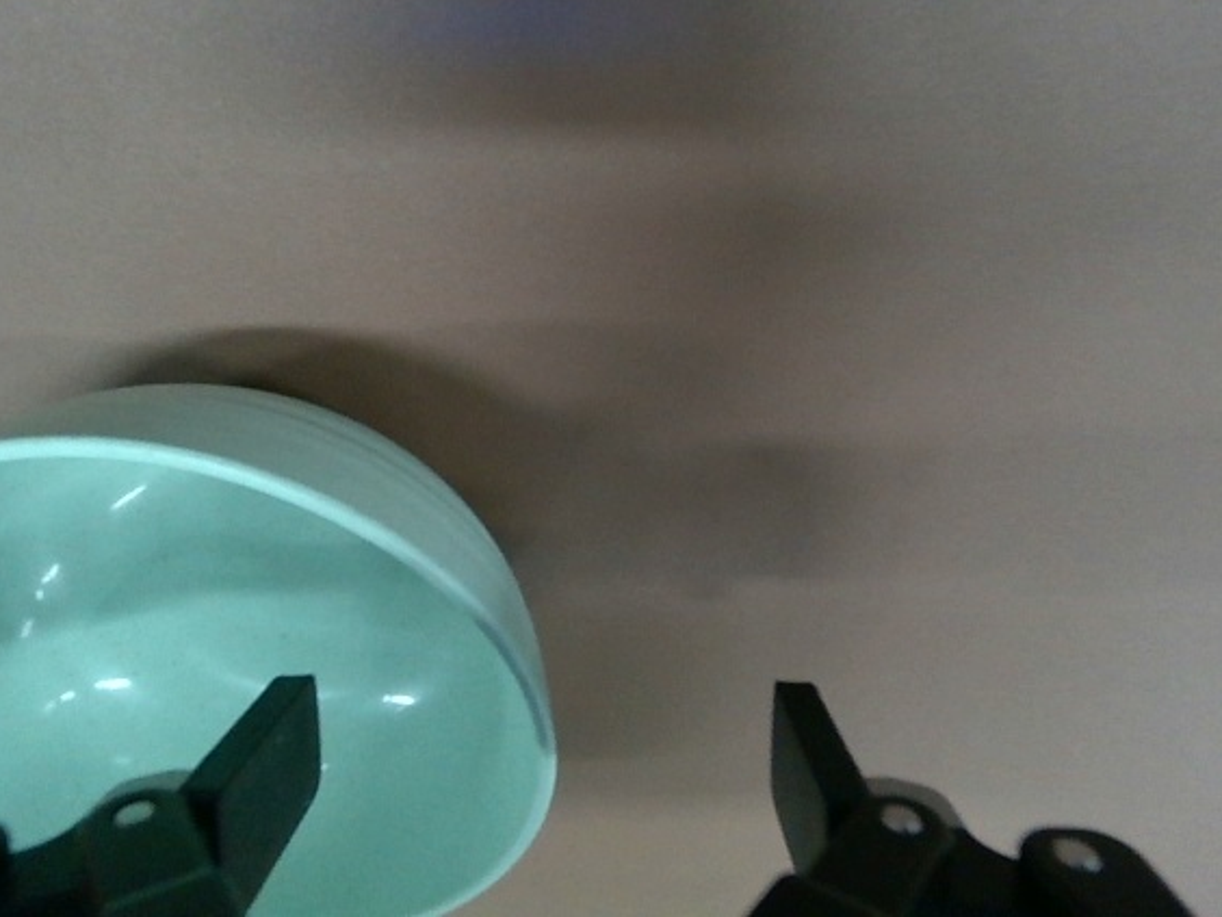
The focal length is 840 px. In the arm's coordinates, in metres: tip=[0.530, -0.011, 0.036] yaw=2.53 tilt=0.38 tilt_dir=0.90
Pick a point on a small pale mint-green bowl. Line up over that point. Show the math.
Small pale mint-green bowl: pixel (141, 553)
Where the gripper would land: (552, 705)
Gap right in the picture ~ -0.092 m
Gap up in the picture ~ 0.013 m
Picture right, in the arm's axes = (cos(yaw), sin(yaw)) = (cos(2.53), sin(2.53)) = (-0.819, 0.574)
Picture up, in the arm's axes = (-sin(yaw), cos(yaw)) = (-0.574, -0.819)
Move = gap right * picture right + gap up * picture up = -0.092 * (-0.819, 0.574) + 0.013 * (-0.574, -0.819) = (0.068, -0.063) m
Target = tip + move = (0.530, -0.011) + (0.068, -0.063) = (0.598, -0.074) m
Distance to move = sqrt(0.068**2 + (-0.063)**2) = 0.093 m
Already lined up (within 0.02 m)? 0.093 >= 0.02, so no
